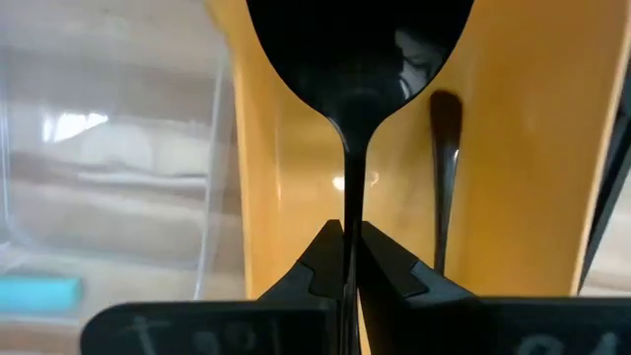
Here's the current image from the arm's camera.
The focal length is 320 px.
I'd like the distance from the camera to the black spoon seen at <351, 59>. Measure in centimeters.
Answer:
About 7.8 cm.
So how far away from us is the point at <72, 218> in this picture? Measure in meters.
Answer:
About 0.190 m from the camera.
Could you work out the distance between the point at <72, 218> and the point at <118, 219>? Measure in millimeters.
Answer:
27 mm or so.
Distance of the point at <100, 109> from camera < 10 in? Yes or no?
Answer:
yes
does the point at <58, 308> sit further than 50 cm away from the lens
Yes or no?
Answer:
no
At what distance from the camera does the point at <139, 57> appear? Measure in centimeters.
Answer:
About 17.2 cm.
